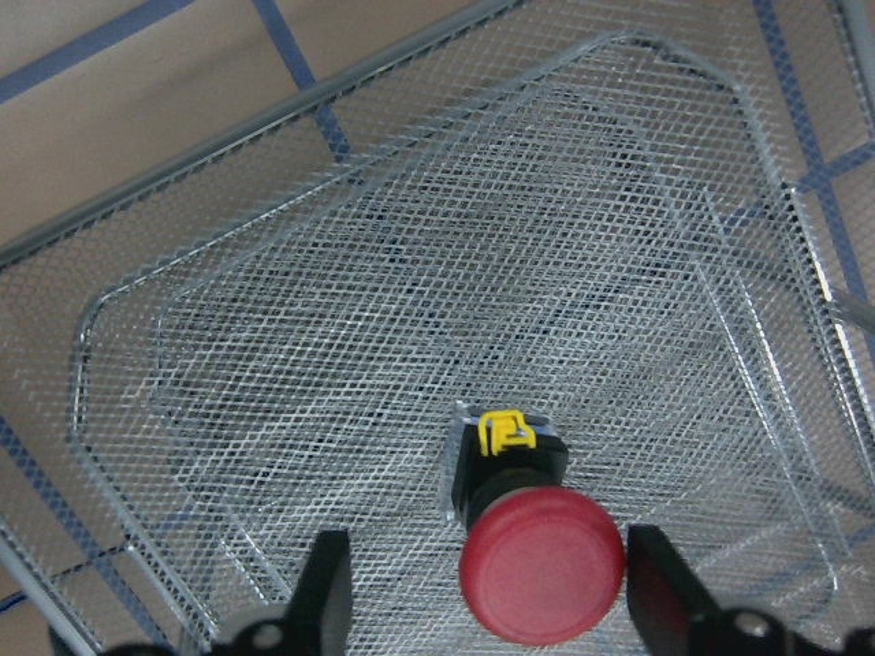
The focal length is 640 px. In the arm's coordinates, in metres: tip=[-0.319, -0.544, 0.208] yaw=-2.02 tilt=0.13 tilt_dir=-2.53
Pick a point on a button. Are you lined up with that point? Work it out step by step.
Button: at (539, 552)
Going straight down, the gripper lands at: (487, 556)
Error right in the picture ≈ 0.013 m
Error up in the picture ≈ 0.002 m
Picture right, in the arm's axes = (cos(yaw), sin(yaw)) = (cos(-2.02), sin(-2.02)) = (-0.434, -0.901)
Picture up, in the arm's axes = (-sin(yaw), cos(yaw)) = (0.901, -0.434)
Move = error right × picture right + error up × picture up = 0.013 × (-0.434, -0.901) + 0.002 × (0.901, -0.434) = (-0.004, -0.013) m
New position = tip + move = (-0.319, -0.544) + (-0.004, -0.013) = (-0.323, -0.557) m
Length of the move = √((-0.004)² + (-0.013)²) = 0.014 m
Lined up (within 0.02 m)? 0.014 < 0.02, so yes
